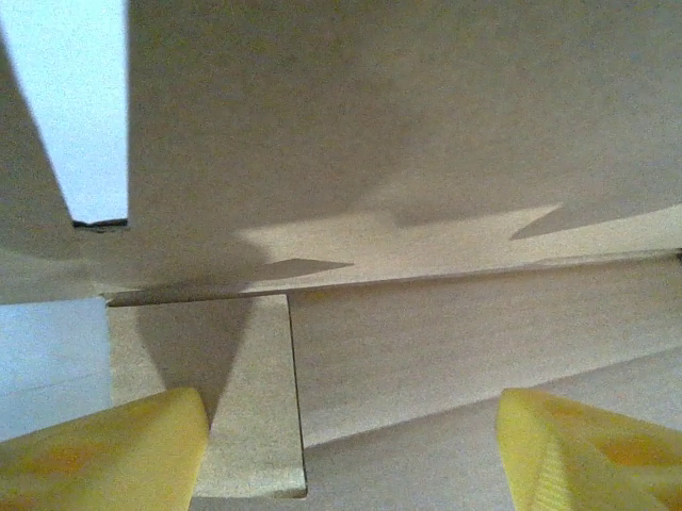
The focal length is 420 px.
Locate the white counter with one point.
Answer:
(96,106)

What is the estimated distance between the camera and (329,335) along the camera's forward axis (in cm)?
12.8

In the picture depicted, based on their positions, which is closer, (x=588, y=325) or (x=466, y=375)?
(x=466, y=375)

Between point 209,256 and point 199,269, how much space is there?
1.1cm

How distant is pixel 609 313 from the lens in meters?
0.197

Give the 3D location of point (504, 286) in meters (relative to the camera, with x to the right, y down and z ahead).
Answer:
(0.064, 0.013, 0.165)

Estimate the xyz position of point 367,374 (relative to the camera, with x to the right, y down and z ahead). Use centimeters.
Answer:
(0.8, 3.8, 13.3)

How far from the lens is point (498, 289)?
0.164 metres

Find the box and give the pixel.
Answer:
(426, 160)

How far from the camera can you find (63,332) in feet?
0.314

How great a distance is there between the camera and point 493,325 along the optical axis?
16.1cm

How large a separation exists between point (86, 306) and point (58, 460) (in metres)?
0.042

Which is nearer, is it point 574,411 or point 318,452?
point 574,411

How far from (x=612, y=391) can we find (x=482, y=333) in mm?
88

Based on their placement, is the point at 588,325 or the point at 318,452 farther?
the point at 588,325

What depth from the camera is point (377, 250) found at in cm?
8.9

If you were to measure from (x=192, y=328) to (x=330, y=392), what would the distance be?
0.048m

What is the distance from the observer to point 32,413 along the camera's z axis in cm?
9.2

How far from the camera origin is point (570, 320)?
0.183 metres
